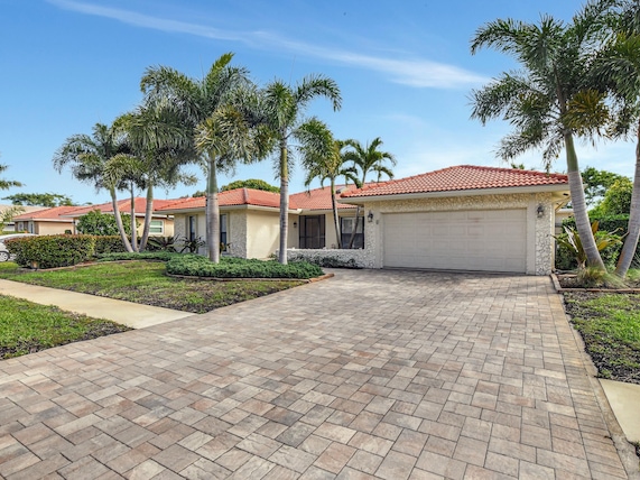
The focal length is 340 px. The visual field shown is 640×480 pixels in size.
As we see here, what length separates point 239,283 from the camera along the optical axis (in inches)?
422

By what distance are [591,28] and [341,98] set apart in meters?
7.45

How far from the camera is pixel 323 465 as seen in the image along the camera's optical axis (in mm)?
2441

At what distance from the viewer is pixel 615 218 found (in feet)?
42.3

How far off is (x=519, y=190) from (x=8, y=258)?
82.7 ft

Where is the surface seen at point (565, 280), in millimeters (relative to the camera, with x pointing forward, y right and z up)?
(10067, 7365, -1230)

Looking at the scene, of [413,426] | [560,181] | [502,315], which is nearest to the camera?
[413,426]

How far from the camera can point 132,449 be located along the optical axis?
2696 mm

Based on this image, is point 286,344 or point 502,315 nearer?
point 286,344

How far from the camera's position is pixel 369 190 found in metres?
15.8

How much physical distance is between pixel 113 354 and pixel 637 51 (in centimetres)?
1236

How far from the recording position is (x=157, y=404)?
3.39 metres

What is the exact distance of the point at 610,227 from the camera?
1310 centimetres

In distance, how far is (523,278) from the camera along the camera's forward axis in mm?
11419

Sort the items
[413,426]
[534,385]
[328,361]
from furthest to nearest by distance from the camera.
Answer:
[328,361] > [534,385] > [413,426]

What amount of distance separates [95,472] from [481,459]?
2.72 m

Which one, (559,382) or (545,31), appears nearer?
(559,382)

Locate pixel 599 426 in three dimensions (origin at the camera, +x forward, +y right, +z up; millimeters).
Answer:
(2851, 2380, -1591)

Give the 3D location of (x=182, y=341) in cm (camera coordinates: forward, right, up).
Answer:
(536, -211, -156)

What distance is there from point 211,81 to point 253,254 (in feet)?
30.2

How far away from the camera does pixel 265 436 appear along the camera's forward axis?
2.82m

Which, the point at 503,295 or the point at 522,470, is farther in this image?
the point at 503,295

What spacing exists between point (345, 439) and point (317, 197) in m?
20.4
